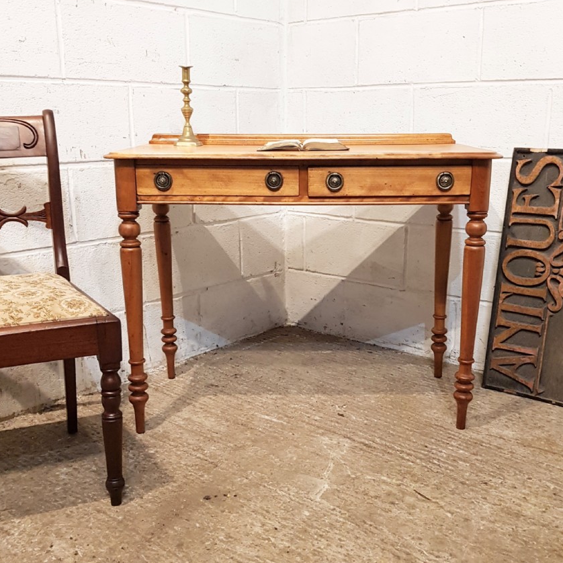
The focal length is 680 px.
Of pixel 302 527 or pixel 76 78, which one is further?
pixel 76 78

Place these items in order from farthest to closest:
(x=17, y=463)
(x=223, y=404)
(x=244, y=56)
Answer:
(x=244, y=56), (x=223, y=404), (x=17, y=463)

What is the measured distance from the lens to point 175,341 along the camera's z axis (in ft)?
7.76

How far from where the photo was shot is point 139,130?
2.20 meters

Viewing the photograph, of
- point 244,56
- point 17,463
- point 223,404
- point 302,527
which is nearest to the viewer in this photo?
point 302,527

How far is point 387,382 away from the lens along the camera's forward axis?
2.25 metres

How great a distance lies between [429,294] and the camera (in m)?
2.44

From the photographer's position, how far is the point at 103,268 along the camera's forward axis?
2.18 meters

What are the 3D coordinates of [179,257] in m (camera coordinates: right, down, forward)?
(-0.36, -0.08, 2.42)

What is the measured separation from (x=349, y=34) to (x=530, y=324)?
1.21 m

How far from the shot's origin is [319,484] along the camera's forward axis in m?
1.64

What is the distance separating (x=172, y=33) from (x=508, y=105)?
3.66ft

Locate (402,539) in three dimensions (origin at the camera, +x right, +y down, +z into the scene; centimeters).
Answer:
(26, 55, 143)

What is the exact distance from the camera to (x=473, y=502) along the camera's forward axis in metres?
1.55

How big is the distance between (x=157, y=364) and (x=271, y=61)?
1.23m

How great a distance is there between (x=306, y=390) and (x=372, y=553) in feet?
2.78

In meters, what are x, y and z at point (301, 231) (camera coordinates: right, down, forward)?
(0.08, -0.21, 2.78)

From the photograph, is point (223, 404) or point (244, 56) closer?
point (223, 404)

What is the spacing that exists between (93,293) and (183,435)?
57cm

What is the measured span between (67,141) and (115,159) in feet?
1.29

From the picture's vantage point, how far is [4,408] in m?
2.01

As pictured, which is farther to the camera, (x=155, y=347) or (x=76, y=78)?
(x=155, y=347)

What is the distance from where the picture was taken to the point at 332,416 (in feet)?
6.57
